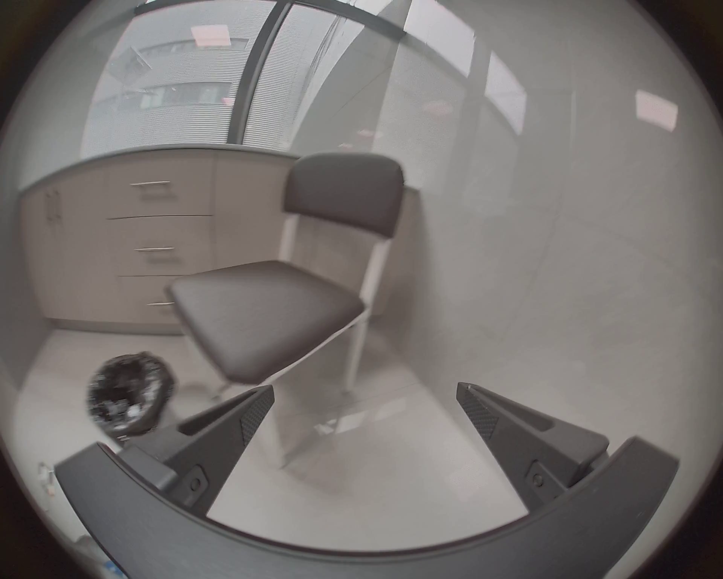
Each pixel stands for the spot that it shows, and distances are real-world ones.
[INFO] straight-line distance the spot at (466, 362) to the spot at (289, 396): 0.65 metres
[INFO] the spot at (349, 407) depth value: 0.65 metres
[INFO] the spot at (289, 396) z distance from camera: 0.63 metres
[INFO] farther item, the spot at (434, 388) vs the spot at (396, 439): the spot at (434, 388)
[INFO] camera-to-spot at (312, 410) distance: 0.61 metres
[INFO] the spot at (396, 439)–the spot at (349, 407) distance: 0.20 metres
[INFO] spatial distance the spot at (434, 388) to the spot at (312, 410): 0.51 metres
